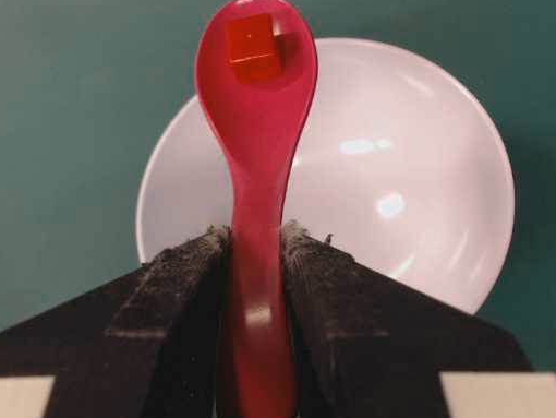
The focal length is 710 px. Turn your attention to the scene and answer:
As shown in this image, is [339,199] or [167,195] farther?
[339,199]

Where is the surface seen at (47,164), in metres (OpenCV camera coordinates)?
(-0.132, -0.026, 0.405)

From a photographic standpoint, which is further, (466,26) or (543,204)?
(466,26)

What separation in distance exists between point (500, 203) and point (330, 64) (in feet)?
0.335

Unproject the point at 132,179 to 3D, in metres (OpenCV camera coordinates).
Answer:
(-0.080, -0.016, 0.388)

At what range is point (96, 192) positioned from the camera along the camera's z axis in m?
0.390

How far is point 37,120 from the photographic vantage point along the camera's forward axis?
1.374 ft

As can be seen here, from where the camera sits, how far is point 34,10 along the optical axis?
1.502ft

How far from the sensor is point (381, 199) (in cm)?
34.0

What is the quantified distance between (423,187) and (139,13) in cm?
21.8

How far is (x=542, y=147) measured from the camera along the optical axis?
0.346 meters

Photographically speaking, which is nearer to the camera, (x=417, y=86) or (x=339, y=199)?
(x=417, y=86)

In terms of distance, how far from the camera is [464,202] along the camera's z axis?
0.984 feet

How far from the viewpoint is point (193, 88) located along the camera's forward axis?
403 millimetres

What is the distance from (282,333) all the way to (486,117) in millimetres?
169

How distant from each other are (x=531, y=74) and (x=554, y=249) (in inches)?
3.70

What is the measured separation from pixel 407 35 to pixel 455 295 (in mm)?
171

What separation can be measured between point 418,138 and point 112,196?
0.552 ft

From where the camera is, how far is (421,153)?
326mm

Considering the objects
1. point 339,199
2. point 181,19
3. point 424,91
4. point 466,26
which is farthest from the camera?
point 181,19

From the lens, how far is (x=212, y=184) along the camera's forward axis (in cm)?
33.3

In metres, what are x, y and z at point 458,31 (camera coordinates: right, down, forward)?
(0.096, -0.095, 0.382)

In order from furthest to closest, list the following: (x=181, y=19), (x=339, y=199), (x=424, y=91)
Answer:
(x=181, y=19)
(x=339, y=199)
(x=424, y=91)
